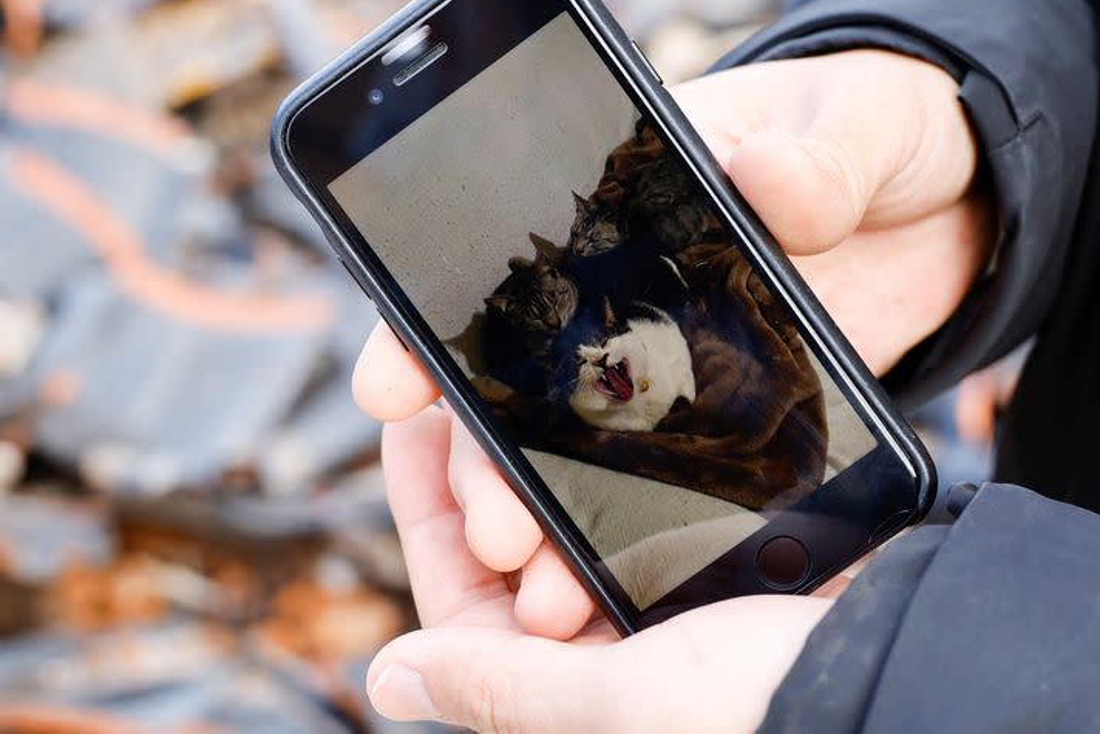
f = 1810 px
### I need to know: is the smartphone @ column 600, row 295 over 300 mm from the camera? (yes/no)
yes

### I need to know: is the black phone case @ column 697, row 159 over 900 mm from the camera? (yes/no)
no

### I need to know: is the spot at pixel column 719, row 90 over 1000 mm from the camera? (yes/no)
no

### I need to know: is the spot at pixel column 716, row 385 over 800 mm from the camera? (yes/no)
no

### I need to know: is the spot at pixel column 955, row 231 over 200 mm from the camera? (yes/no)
yes

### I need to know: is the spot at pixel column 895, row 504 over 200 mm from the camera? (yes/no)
yes

